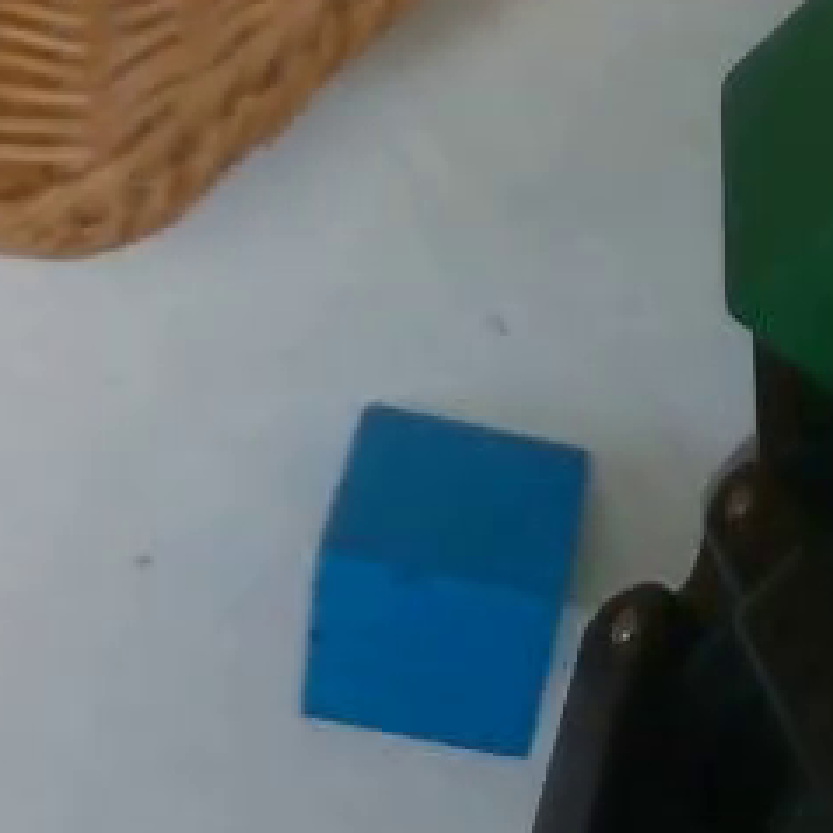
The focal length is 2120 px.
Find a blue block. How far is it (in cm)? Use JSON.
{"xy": [435, 575], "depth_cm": 42.1}
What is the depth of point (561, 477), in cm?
44.9
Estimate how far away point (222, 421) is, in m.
0.46
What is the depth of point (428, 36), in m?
0.40
